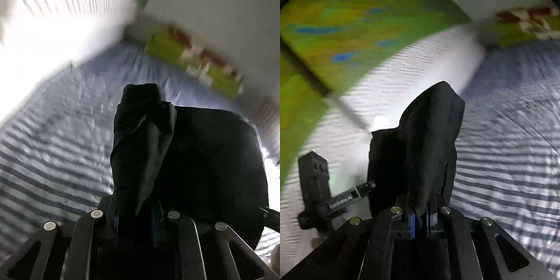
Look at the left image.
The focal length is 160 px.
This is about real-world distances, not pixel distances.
[INFO] straight-line distance the spot at pixel (x=106, y=147) to the spot at pixel (x=217, y=59): 1.217 m
[INFO] point-to-point distance the spot at pixel (x=221, y=56)–the spot at pixel (x=135, y=49): 0.795 m
[INFO] the spot at pixel (x=221, y=56) range from camera: 1.131 m
[INFO] the spot at pixel (x=40, y=196) distance from viewpoint: 0.238 m
